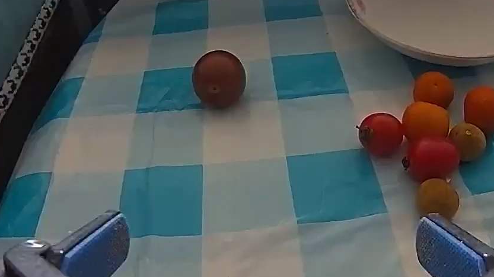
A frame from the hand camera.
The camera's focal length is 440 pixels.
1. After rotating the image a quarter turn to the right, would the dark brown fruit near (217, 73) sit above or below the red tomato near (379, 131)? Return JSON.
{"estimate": "above"}
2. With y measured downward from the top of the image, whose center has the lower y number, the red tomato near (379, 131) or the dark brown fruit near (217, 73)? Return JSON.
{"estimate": "the dark brown fruit"}
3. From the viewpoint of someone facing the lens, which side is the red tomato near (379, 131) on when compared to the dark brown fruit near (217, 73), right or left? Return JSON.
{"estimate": "left"}
